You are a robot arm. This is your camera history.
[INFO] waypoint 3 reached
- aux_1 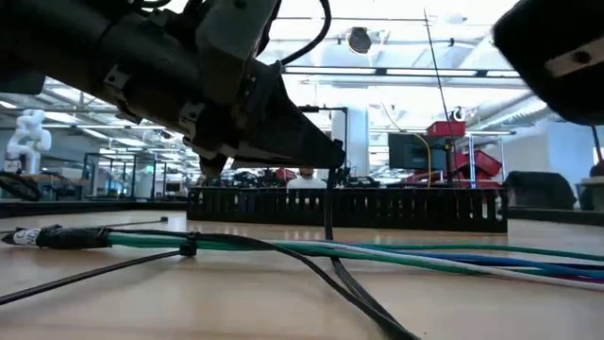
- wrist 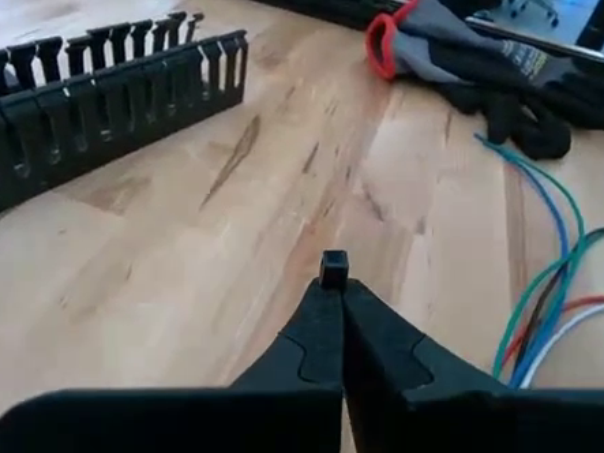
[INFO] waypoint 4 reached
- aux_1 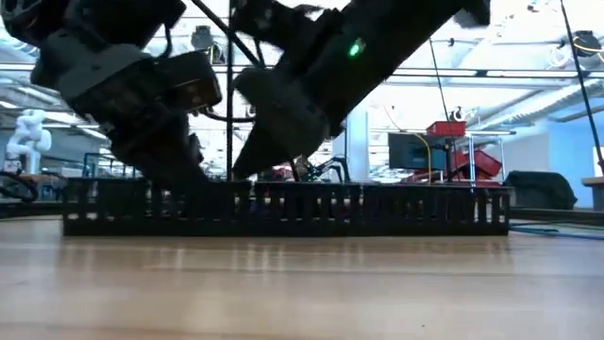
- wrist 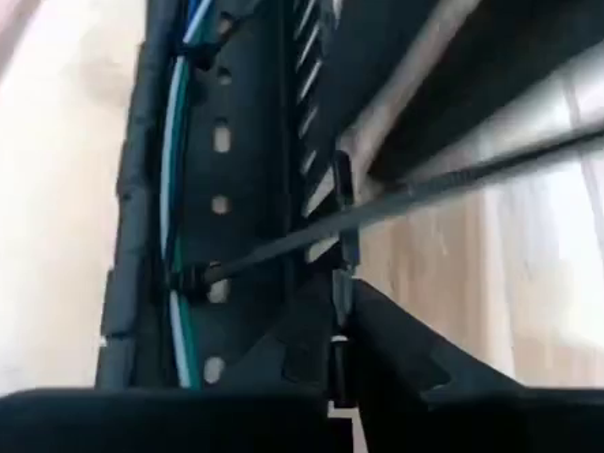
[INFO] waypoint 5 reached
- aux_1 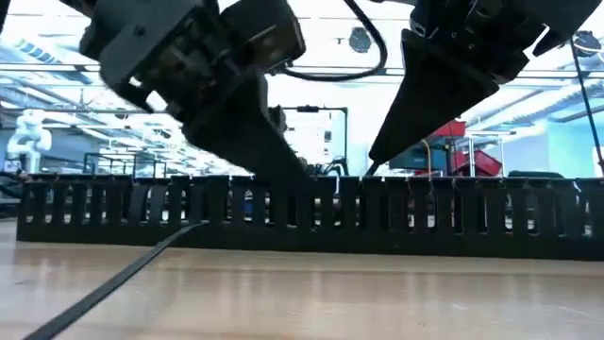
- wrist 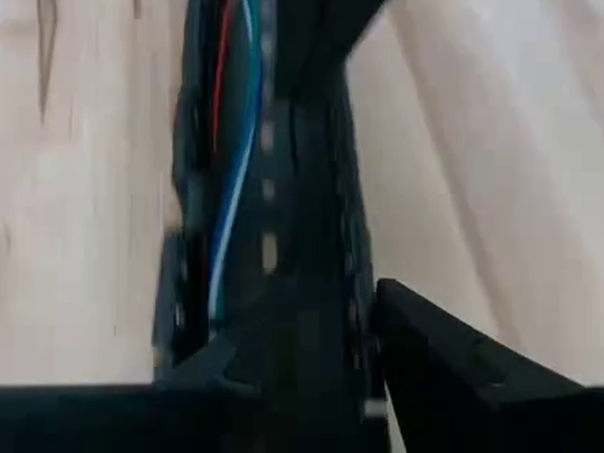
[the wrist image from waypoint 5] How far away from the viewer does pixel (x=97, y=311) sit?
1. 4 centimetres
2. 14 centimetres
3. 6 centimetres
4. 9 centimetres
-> 2. 14 centimetres
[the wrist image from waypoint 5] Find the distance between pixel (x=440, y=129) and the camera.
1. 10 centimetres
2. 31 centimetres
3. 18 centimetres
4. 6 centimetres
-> 3. 18 centimetres
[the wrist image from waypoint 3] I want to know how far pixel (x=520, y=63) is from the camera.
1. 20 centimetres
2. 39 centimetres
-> 2. 39 centimetres
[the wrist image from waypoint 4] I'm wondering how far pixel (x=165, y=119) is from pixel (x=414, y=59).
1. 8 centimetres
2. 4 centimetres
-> 1. 8 centimetres
